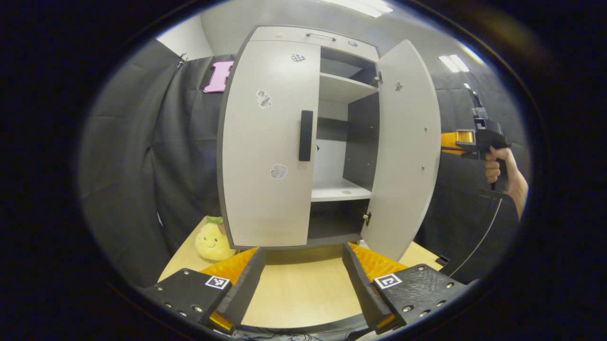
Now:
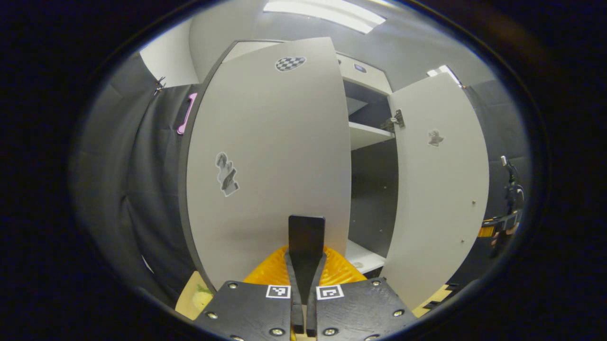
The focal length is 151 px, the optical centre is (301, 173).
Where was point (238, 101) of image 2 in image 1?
[278, 73]
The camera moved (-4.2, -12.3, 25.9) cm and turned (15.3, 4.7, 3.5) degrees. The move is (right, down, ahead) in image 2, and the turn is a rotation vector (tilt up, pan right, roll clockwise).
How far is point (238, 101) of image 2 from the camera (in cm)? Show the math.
In image 1: (278, 73)
Lens distortion: too large to triangulate
Estimated depth: about 14.5 cm
